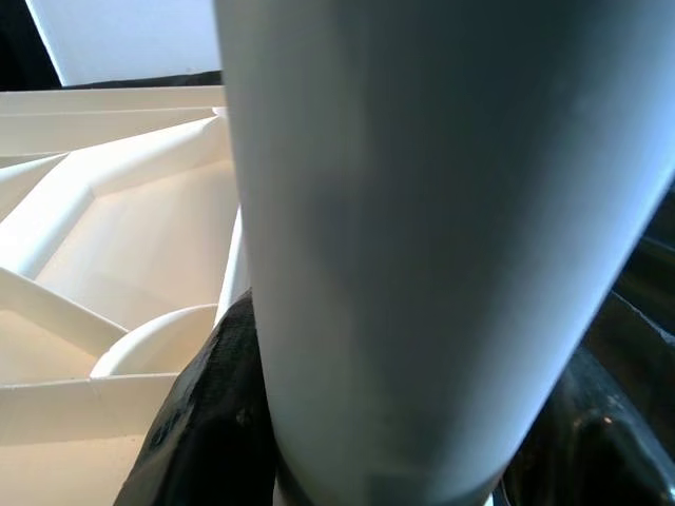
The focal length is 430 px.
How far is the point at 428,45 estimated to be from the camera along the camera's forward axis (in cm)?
4.0

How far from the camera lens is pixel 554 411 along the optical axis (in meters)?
0.06

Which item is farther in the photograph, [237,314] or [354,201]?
[237,314]

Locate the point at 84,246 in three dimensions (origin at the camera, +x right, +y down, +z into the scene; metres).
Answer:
(-0.137, -0.001, 0.230)

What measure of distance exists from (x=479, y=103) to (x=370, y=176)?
13mm

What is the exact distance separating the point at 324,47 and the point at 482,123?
0.059 ft

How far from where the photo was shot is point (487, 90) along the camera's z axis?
0.133 ft

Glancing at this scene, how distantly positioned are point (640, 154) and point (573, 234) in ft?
0.03

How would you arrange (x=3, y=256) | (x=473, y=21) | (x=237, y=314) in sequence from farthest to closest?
(x=3, y=256)
(x=237, y=314)
(x=473, y=21)

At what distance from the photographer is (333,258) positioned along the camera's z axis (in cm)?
5.4

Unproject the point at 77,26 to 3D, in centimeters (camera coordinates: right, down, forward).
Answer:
(-30.6, -26.0, 49.8)

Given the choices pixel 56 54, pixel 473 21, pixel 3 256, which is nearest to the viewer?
pixel 473 21

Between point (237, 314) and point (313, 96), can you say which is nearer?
point (313, 96)

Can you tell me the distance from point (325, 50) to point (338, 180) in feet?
0.05

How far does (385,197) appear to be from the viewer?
0.05m

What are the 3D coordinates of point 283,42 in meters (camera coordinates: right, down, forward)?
(-0.006, -0.023, 0.047)

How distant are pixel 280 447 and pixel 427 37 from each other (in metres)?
0.06

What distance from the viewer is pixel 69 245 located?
23.1 cm

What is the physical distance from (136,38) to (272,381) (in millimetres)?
577

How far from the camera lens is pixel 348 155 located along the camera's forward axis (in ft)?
0.16

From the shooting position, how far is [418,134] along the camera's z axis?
4.4cm

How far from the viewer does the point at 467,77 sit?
4.0 centimetres

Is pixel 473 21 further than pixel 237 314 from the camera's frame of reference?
No
